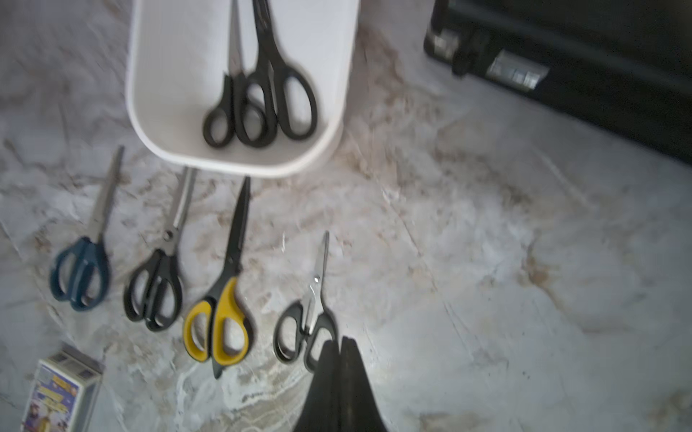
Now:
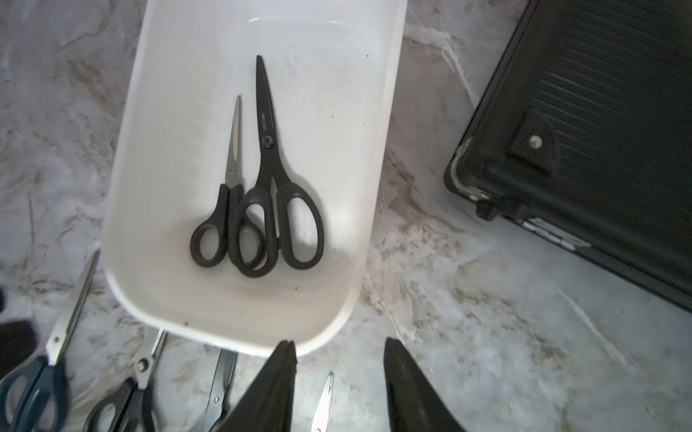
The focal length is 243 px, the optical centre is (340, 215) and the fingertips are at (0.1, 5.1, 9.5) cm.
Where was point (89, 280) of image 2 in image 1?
[117, 170]
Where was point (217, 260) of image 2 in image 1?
[226, 141]
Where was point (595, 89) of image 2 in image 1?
out of view
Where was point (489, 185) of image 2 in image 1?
[457, 23]
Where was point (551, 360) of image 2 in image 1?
[519, 206]
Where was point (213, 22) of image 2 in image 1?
out of view
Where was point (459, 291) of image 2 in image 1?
[438, 152]
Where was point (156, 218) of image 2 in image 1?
[172, 103]
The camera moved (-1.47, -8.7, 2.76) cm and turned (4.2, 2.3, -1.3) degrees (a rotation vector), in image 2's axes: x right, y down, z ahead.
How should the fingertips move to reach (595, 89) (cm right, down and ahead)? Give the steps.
In image 1: out of view, so can't triangulate
Depth by eye ≈ 12.5 cm
Right of the camera ≈ 13.2 cm
Down from the camera ≈ -6.1 cm
Offset = (right, down, depth) - fingertips = (13.2, -6.1, 12.5) - (0.1, 5.1, 9.5) = (13.1, -11.2, 3.0) cm
Between the fingers? no
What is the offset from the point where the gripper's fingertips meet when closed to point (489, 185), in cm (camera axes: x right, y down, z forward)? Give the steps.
In image 1: (457, 23)
Lens distortion: small, but non-square pixels can throw off triangulation
Depth by eye ≈ 13.8 cm
Right of the camera = (x - centre x) × depth / focal length = (489 - 340) × 13.8 / 243 = 8.5 cm
Down from the camera = (y - centre y) × depth / focal length = (185 - 215) × 13.8 / 243 = -1.7 cm
Offset = (right, down, depth) - fingertips = (8.5, -1.7, 13.8) - (0.1, 5.1, 9.5) = (8.4, -6.8, 4.3) cm
Between the fingers? no
